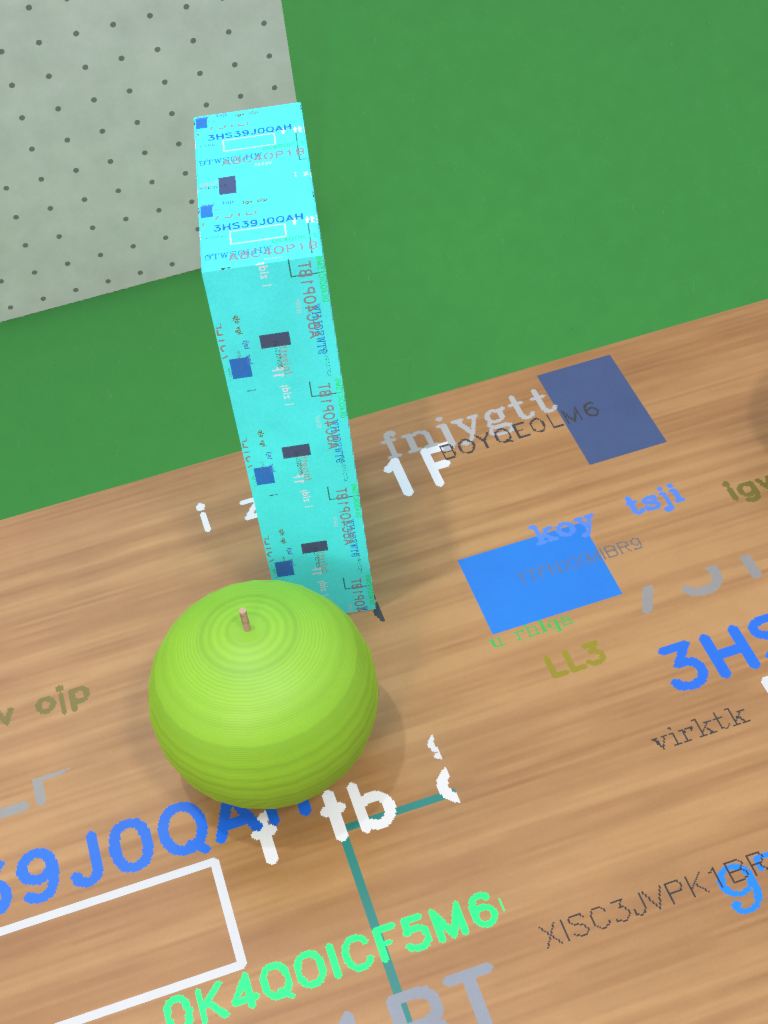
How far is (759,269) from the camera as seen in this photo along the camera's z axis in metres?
1.95

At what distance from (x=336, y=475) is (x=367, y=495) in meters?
0.10

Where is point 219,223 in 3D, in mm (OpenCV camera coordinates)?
(-53, -94, 482)

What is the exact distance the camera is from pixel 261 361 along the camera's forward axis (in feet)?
1.63

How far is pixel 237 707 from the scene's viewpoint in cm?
49.1

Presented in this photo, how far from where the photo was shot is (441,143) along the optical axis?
86.89 inches

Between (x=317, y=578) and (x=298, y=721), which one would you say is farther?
(x=317, y=578)

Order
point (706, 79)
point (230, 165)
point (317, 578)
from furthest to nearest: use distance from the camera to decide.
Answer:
1. point (706, 79)
2. point (317, 578)
3. point (230, 165)

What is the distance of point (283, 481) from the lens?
21.23 inches

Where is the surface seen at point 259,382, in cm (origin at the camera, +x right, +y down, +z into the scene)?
(-4.2, -4.4, 50.3)

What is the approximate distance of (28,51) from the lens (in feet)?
5.77

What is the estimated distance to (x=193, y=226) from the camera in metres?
2.00

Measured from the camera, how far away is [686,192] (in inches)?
81.65

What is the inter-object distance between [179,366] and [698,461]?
1.36 m

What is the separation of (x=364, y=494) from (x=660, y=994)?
0.25 meters

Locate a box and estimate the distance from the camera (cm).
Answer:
[281,347], 49.3 cm

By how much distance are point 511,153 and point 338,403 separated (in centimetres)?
174.2

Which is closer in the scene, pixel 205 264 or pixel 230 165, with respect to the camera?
pixel 205 264
